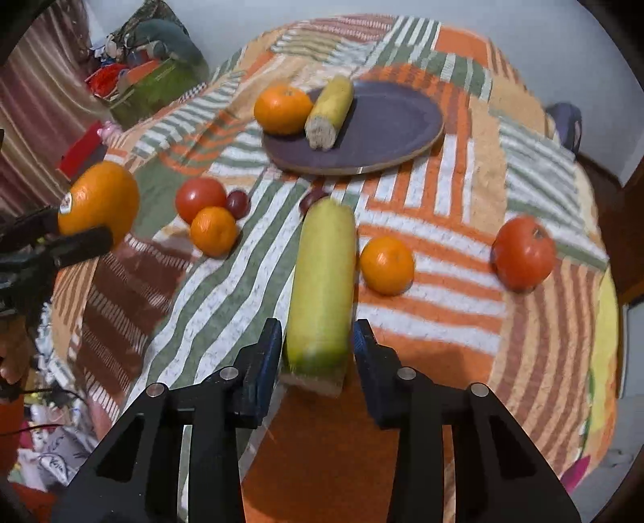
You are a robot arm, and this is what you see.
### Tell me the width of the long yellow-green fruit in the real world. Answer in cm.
3.2

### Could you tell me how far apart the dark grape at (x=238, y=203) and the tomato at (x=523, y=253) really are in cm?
21.4

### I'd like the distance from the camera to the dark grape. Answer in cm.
19.6

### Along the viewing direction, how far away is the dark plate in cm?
21.9

